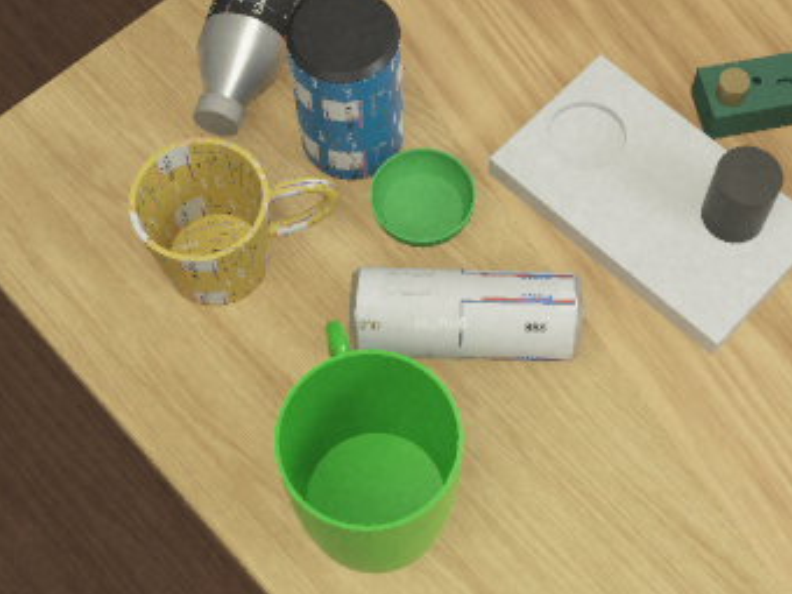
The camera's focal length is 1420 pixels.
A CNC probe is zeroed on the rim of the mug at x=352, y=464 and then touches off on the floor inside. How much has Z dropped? About 4.3in
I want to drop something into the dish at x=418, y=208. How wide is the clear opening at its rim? About 2.5in
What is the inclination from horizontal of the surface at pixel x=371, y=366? About 89°
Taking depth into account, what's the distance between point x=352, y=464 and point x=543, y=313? About 5.5in
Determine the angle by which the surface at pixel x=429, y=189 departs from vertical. About 90°
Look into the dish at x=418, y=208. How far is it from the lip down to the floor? About 0.8in
